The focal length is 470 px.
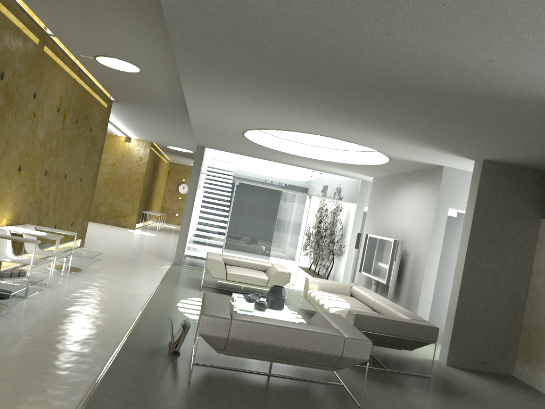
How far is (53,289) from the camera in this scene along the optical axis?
6.09m

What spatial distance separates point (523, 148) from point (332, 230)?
7.81 meters

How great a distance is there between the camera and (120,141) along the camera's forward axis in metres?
17.3

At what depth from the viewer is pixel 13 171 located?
6154 millimetres

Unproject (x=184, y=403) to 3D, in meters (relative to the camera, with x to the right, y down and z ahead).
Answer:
(-0.64, 1.45, 3.45)

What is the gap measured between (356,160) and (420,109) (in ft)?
14.0

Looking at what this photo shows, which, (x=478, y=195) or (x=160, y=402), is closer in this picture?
(x=160, y=402)

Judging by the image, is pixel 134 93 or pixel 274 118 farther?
pixel 134 93

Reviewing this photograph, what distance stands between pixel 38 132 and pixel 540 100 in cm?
623

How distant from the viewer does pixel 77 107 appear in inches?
324

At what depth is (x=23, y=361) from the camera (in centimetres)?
364

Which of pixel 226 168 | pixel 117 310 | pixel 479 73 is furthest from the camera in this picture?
pixel 226 168

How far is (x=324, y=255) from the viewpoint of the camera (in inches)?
469

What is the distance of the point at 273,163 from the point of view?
10843 millimetres

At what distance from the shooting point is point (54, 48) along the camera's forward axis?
6.71m

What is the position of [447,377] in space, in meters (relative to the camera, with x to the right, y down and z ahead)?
(2.04, 2.02, 5.51)

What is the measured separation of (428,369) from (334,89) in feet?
11.8

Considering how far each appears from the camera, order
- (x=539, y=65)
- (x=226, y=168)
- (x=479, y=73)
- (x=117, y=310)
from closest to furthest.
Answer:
1. (x=539, y=65)
2. (x=479, y=73)
3. (x=117, y=310)
4. (x=226, y=168)

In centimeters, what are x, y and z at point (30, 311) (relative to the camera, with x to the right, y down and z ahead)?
(-255, 112, 496)

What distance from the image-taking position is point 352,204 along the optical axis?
11.5 metres

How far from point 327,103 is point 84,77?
534 cm

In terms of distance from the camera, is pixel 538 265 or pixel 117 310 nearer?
pixel 117 310

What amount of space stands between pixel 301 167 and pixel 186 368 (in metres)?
7.29
